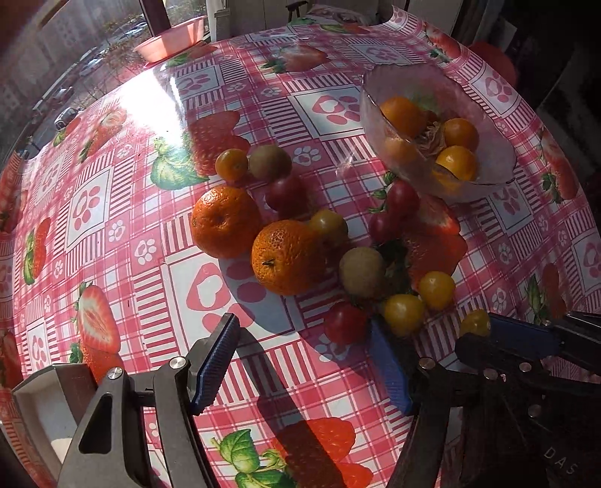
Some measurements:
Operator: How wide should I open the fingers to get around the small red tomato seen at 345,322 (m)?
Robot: approximately 0.021m
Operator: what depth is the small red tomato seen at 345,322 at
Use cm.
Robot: approximately 10.3cm
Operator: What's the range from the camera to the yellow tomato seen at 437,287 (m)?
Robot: approximately 0.108m
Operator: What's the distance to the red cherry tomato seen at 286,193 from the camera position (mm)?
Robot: approximately 122mm
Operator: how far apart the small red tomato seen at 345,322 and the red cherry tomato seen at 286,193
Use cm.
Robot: approximately 7.3cm
